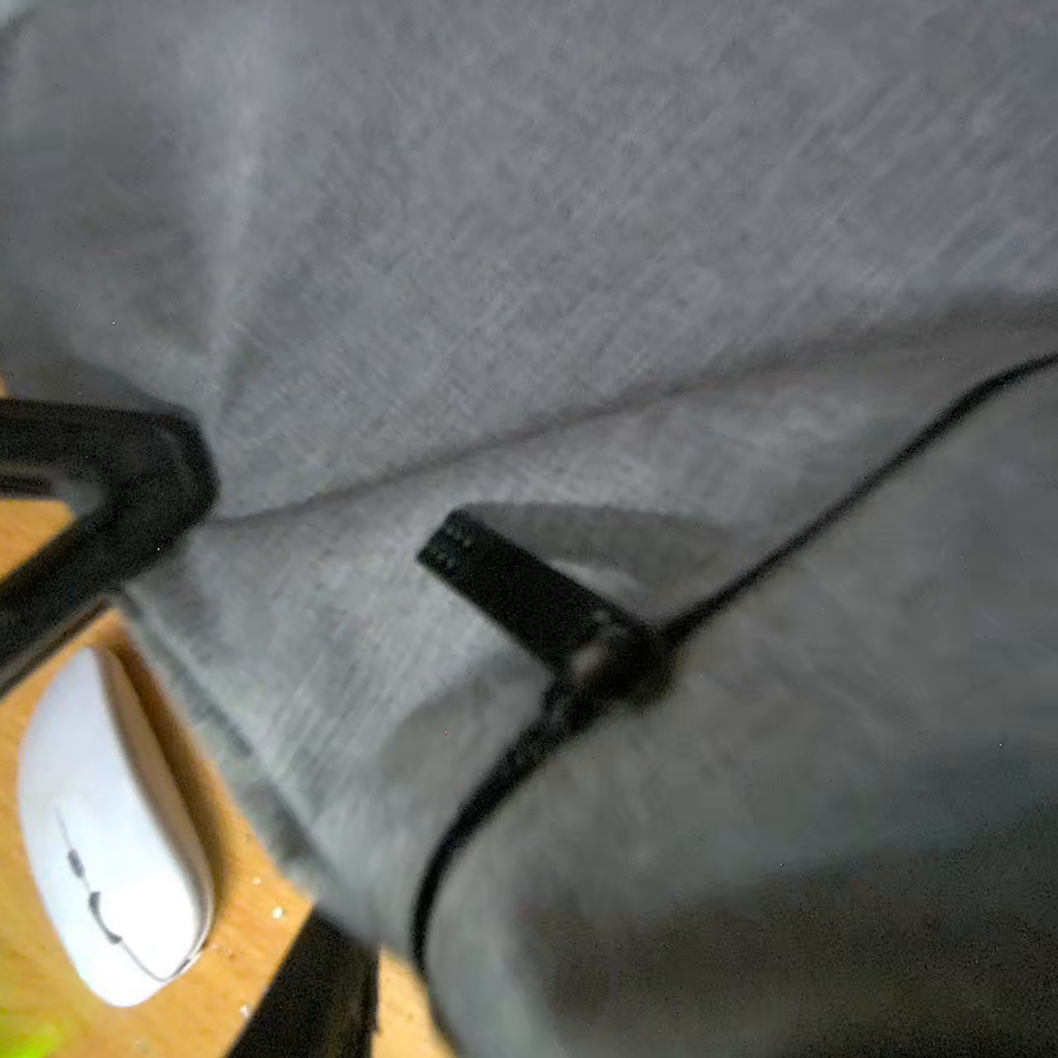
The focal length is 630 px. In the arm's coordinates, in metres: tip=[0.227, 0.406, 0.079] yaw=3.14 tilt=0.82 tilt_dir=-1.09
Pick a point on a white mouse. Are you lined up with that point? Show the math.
White mouse: at (116, 854)
Where the gripper would land if lowered straight down: (459, 870)
Offset right in the picture: about -0.145 m
Offset up in the picture: about -0.025 m (measured in the arm's xy plane; from this camera angle, the point appears above the landing spot)
Picture right, in the arm's axes = (cos(yaw), sin(yaw)) = (cos(3.14), sin(3.14)) = (-1.000, 0.002)
Picture up, in the arm's axes = (-sin(yaw), cos(yaw)) = (-0.002, -1.000)
Move = offset right * picture right + offset up * picture up = -0.145 * (-1.000, 0.002) + (-0.025) * (-0.002, -1.000) = (0.145, 0.025) m
Goal = tip + move = (0.227, 0.406) + (0.145, 0.025) = (0.372, 0.431) m
Length of the move = sqrt(0.145^2 + 0.025^2) = 0.147 m
Lined up (within 0.02 m)? 0.147 >= 0.02, so no
